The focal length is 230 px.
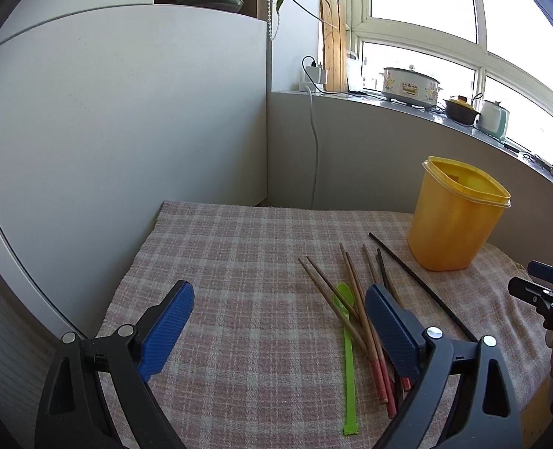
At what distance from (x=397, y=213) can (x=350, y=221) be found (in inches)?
4.47

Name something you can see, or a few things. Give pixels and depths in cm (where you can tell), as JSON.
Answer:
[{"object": "green spoon", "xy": [347, 343], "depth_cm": 20.4}, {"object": "checked cloth", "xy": [247, 270], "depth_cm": 28.8}, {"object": "white wall panel", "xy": [111, 119], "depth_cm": 26.2}, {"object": "yellow plastic container", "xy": [455, 220], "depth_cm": 23.2}, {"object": "cable", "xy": [315, 138]}]

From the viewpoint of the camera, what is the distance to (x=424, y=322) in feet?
0.70

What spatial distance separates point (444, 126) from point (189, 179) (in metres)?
0.55

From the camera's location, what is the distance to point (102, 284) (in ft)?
1.11

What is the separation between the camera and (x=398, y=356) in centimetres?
6.7

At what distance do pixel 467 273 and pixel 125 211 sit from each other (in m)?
0.60

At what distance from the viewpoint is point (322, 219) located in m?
0.38

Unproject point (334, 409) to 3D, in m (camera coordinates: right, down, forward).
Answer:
(0.052, 0.168, 0.149)

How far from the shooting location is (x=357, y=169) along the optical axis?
0.49 metres

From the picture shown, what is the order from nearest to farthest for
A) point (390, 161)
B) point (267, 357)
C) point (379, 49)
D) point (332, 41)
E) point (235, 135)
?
point (267, 357) < point (390, 161) < point (235, 135) < point (332, 41) < point (379, 49)

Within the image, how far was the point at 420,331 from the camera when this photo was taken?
6.5 cm

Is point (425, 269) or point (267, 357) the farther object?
point (425, 269)

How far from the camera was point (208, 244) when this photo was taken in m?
0.32

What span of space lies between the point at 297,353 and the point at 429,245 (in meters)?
0.23

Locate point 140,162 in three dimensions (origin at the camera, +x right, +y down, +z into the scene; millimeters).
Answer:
(-245, -111, 345)

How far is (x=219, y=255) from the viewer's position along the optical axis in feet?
1.00

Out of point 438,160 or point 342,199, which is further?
point 342,199
